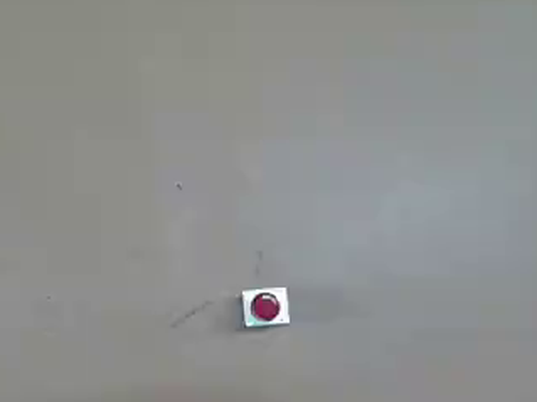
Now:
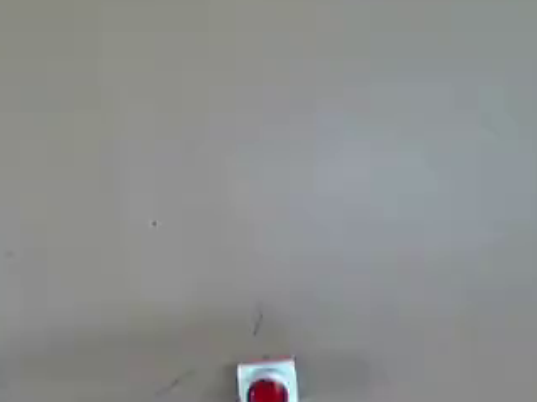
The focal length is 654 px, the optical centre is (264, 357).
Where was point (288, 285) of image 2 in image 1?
[281, 233]
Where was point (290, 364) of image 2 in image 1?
[283, 290]
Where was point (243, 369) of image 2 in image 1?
[246, 292]
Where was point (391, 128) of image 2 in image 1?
[360, 112]
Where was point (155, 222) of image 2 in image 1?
[178, 184]
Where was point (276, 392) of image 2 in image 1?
[273, 304]
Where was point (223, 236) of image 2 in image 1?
[230, 194]
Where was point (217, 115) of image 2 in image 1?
[227, 101]
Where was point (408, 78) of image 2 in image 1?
[373, 73]
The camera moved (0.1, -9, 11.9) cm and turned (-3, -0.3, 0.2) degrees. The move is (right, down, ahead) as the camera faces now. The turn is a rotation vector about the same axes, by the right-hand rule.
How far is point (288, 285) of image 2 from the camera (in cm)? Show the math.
In image 1: (281, 233)
Lens distortion: small
With the camera's turn undone = (281, 233) rotated by (3, 0.3, -0.2) degrees = (284, 197)
Shift in y = 197 − 285 = -88 px
Pixels from centre = 197 − 357 = -160 px
Depth = (focal length × move down − pixels from centre × move ahead) / shift = (654 × (-9) − (-160) × 11.9) / (-88) = (-5886 − (-1904)) / (-88) = -3982 / (-88) = 45.2 cm
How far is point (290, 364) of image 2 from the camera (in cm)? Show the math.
In image 1: (283, 290)
Lens distortion: small
With the camera's turn undone = (283, 290) rotated by (3, 0.3, -0.2) degrees = (286, 255)
Shift in y = 255 − 364 = -109 px
Pixels from centre = 255 − 357 = -102 px
Depth = (focal length × move down − pixels from centre × move ahead) / shift = (654 × (-9) − (-102) × 11.9) / (-109) = (-5886 − (-1213.8)) / (-109) = -4672.2 / (-109) = 42.9 cm
